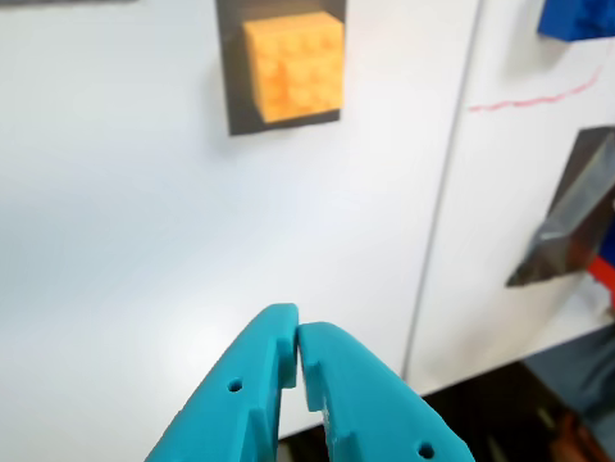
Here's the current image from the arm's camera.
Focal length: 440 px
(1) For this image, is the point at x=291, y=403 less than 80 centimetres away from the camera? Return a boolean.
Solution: true
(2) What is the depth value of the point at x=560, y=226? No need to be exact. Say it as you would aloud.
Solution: twenty-nine centimetres
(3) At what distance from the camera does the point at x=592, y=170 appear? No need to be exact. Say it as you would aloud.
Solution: twenty-eight centimetres
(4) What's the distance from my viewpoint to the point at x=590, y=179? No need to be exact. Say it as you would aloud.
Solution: twenty-eight centimetres
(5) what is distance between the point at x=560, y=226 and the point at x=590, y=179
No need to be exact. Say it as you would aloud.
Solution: four centimetres
